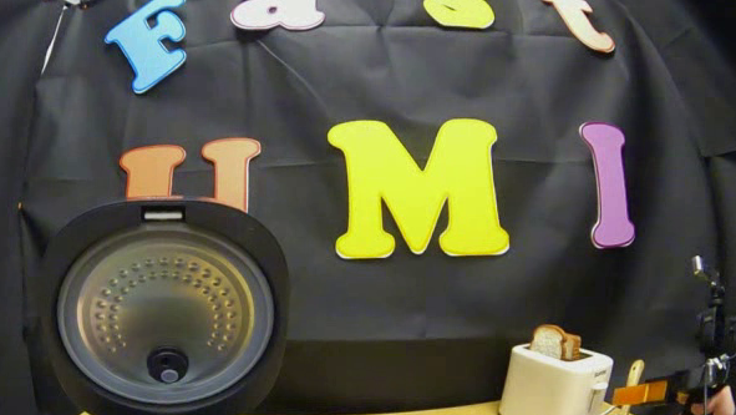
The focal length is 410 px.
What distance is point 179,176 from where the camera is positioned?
2.418ft

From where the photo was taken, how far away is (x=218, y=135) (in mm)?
763

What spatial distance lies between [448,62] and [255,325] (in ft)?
2.338

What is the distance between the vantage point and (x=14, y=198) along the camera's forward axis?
62.8 centimetres

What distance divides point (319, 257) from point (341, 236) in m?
0.059

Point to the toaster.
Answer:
(553,395)

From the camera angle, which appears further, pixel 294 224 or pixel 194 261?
pixel 294 224

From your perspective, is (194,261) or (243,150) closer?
(194,261)

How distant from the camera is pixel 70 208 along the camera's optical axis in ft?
2.197

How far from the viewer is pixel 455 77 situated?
771 mm

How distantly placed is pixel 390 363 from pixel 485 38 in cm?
78.7

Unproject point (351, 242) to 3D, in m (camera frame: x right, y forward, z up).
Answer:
(-0.029, 0.702, -0.070)

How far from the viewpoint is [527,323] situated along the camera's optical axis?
68.8 centimetres

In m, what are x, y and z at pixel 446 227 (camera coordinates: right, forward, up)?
(0.145, 0.714, -0.035)

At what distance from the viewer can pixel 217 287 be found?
0.968ft

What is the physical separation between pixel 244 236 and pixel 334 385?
510 millimetres

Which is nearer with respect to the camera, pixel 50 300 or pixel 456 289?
pixel 50 300

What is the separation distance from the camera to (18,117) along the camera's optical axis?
66.6 centimetres
